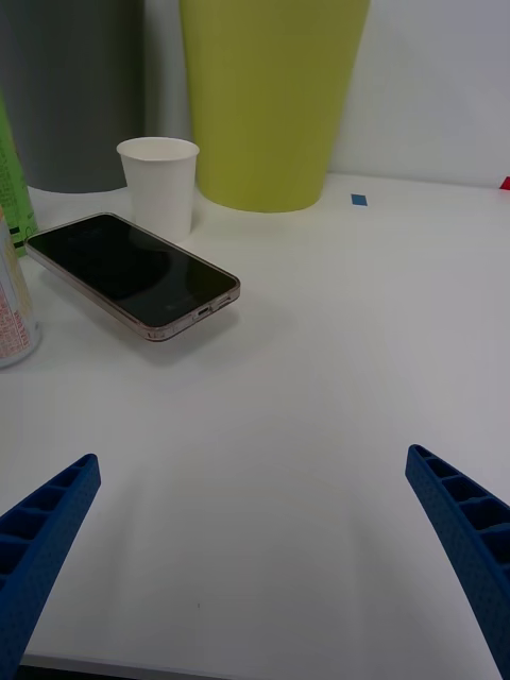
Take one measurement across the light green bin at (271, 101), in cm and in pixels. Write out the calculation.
Real size ≈ 16.7 cm
Edge pixels: (189, 106), (343, 106)
Size in the image = 343 - 189 = 154 px
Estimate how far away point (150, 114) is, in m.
0.58
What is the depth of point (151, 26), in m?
0.52
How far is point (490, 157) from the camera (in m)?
0.59
